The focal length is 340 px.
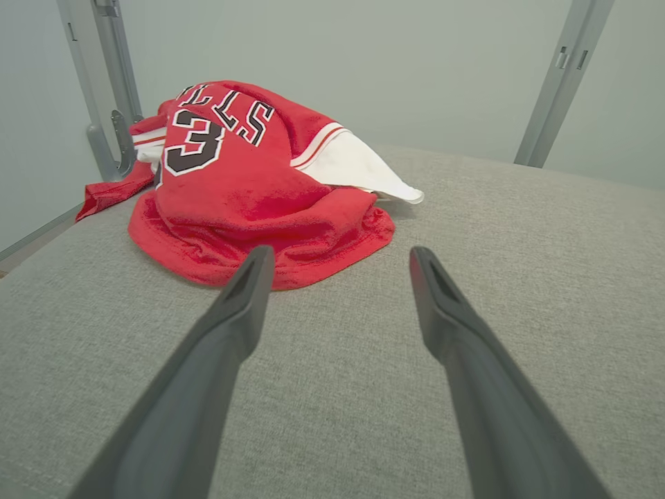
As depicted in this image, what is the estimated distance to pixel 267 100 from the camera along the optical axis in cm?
34.4

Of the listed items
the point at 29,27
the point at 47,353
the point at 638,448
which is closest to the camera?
the point at 638,448

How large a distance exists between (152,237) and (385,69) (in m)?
0.64

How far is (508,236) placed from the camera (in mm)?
302

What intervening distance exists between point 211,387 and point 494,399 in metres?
0.06

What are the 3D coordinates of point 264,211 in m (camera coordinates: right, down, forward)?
(-0.051, -0.029, 0.252)

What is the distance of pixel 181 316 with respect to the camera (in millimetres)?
223

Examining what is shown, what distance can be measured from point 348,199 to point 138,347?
0.18 m

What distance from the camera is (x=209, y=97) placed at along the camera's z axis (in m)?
0.32

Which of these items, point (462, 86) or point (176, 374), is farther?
point (462, 86)

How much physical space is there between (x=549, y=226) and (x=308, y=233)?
236 mm

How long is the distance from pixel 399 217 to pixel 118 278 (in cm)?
23.9

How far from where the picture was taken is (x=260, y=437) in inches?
7.01

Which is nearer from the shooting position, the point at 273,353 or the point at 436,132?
the point at 273,353

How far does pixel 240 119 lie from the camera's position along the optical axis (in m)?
0.33

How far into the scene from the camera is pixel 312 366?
204mm

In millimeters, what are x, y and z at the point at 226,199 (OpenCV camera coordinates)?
(-76, -36, 239)

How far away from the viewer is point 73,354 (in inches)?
8.01

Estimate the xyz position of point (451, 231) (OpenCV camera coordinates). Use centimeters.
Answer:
(10.8, -1.6, 30.4)

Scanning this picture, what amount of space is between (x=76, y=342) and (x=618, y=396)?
33.4 cm

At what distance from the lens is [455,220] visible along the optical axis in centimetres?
31.7

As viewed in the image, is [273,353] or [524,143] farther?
[524,143]

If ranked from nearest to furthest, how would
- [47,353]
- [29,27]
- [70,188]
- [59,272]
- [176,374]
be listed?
[176,374], [47,353], [59,272], [29,27], [70,188]
